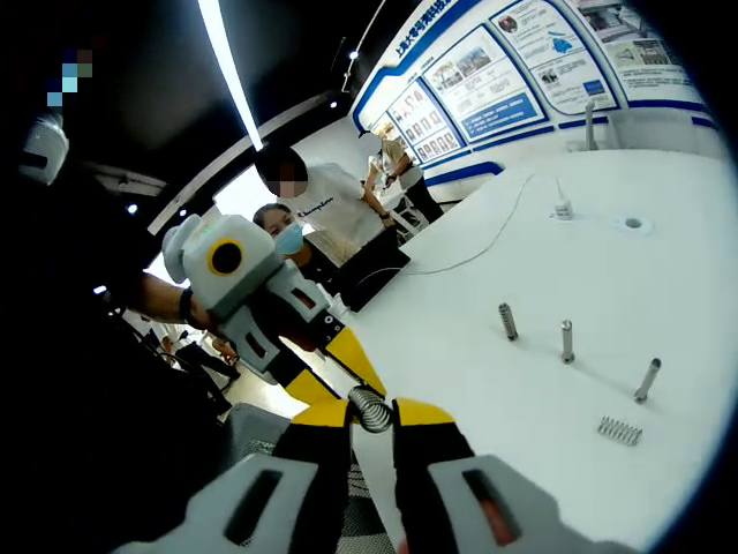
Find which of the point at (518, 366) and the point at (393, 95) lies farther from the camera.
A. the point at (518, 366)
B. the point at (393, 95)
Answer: B
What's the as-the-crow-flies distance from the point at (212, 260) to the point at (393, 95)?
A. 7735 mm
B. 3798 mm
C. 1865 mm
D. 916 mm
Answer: B
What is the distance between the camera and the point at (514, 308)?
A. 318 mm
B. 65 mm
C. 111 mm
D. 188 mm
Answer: A
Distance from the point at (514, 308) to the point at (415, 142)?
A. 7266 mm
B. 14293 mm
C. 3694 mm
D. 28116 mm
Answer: C
